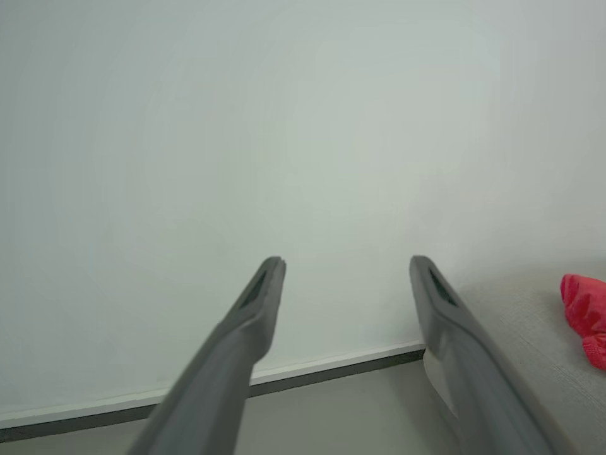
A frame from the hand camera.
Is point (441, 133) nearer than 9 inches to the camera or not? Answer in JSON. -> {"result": false}
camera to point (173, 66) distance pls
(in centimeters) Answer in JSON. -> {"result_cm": 43.4}
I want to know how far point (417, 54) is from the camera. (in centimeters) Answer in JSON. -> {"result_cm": 50.1}
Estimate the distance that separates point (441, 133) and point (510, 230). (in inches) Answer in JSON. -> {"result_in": 13.9}
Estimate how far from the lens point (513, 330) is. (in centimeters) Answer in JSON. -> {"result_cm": 46.7}
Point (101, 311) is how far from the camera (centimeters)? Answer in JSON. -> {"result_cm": 53.6}
